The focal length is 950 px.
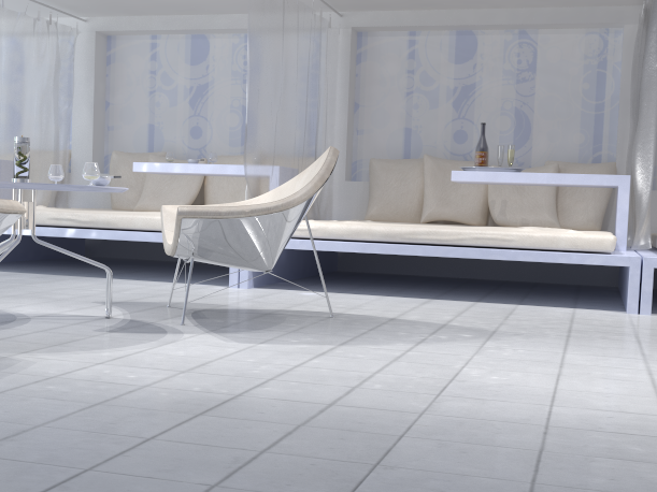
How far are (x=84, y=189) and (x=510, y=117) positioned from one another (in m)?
4.45

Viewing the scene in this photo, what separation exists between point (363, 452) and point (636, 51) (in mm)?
5277

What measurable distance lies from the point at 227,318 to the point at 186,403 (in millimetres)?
1754

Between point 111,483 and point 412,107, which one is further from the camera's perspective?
point 412,107

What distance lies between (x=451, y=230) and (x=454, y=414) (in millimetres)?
2983

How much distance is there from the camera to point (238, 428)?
206 cm

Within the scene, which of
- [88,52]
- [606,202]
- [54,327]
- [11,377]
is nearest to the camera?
[11,377]

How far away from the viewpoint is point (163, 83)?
8.03m

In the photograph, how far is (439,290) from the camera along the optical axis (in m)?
5.95

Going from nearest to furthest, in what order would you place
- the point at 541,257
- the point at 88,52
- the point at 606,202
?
the point at 541,257 < the point at 606,202 < the point at 88,52

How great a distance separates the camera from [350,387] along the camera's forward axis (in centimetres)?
259

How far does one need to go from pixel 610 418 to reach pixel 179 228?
1.92 m

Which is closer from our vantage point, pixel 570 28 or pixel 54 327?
pixel 54 327

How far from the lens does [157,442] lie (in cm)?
191

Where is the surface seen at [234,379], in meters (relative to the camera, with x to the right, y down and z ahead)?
(-0.26, 0.37, 2.63)

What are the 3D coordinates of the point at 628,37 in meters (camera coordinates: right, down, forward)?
(2.13, -1.48, 6.83)

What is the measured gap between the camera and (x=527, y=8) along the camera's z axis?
276 inches

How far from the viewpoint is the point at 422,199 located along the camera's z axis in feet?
23.4

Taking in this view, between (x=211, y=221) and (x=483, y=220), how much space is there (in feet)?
12.2

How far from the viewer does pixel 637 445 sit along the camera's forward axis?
2.06 m

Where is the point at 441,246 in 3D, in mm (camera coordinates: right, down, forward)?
(617, 4, 5226)

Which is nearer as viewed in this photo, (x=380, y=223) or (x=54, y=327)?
(x=54, y=327)

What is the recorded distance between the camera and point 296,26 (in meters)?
6.28
